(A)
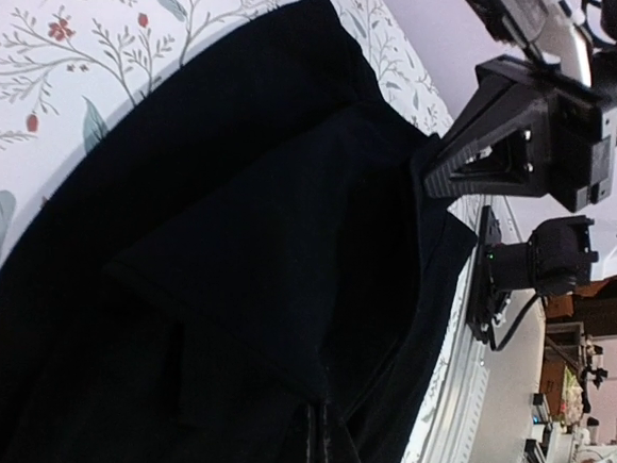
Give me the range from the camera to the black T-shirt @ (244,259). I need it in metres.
0.133 metres.

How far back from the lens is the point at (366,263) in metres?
It's about 0.227 metres away.

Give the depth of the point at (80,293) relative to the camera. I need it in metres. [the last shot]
Estimated at 0.122 metres.

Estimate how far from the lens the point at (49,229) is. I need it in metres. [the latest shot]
0.117 metres.

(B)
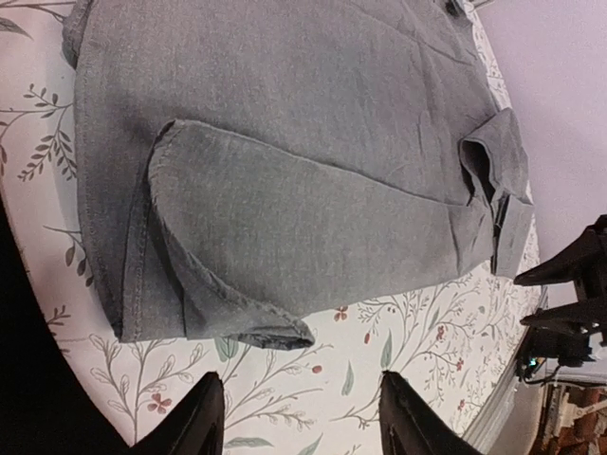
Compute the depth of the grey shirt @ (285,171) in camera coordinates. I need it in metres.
0.177 metres or so.

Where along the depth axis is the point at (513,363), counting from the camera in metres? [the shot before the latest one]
0.530 metres.

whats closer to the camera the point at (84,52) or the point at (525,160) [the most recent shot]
The point at (84,52) sits closer.

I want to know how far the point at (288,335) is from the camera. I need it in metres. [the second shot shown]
Approximately 0.159 metres.

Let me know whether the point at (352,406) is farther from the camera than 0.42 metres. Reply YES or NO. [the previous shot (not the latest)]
NO

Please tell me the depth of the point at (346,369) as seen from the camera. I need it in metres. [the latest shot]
Depth: 0.210 metres.

